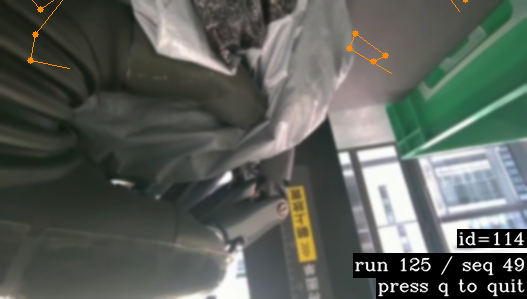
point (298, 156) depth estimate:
33.4 cm
